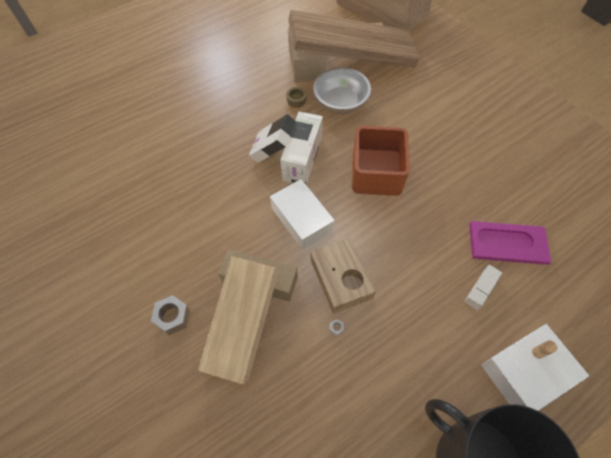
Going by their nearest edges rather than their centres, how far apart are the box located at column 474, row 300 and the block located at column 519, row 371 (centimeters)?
5
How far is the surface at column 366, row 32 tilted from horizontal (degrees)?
17
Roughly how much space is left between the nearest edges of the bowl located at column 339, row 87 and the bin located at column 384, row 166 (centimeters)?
6
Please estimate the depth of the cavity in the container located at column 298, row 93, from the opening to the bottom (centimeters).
1
